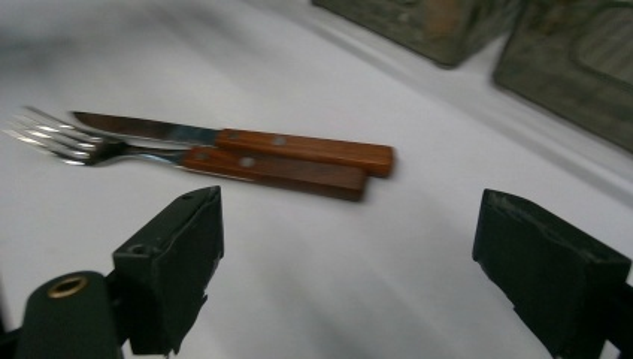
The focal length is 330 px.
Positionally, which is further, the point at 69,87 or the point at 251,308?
the point at 69,87

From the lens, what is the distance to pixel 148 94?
0.730 ft

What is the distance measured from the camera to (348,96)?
205 millimetres

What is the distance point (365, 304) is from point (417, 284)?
2.3 cm

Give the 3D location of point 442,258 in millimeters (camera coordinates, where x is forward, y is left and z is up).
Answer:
(139, -54, -34)

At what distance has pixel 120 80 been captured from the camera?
0.237 metres

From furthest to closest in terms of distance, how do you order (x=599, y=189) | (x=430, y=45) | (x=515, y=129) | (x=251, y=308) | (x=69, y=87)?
1. (x=69, y=87)
2. (x=430, y=45)
3. (x=515, y=129)
4. (x=599, y=189)
5. (x=251, y=308)

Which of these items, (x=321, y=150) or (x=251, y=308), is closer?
(x=251, y=308)

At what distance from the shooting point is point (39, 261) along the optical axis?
15.1 cm

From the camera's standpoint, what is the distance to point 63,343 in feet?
0.151

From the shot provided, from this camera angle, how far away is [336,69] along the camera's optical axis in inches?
8.79

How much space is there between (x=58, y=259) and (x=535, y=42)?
0.260 metres

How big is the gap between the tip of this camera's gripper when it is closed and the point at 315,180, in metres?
0.049

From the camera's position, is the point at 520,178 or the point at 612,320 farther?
the point at 520,178

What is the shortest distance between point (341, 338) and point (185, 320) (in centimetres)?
7.0

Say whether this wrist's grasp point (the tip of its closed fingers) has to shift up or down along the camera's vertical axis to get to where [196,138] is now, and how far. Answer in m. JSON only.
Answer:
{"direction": "up", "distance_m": 0.030}

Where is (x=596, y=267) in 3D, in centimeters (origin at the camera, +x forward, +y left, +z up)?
(5.8, -5.1, -1.6)

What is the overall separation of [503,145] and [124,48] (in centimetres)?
28.6

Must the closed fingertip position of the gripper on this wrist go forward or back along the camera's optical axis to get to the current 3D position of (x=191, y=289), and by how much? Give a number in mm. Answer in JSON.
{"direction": "back", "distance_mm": 39}

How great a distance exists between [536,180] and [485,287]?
0.067 meters

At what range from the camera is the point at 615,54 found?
0.146m

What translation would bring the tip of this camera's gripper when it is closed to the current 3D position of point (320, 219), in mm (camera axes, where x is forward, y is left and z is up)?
(42, 7, -12)

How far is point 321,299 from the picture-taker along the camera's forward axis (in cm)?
13.2

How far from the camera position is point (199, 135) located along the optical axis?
0.185 m

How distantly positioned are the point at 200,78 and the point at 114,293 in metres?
0.196

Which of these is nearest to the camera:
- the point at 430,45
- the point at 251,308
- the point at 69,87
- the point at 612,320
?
the point at 612,320

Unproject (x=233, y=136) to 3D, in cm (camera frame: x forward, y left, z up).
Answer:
(17.7, 4.5, 2.3)
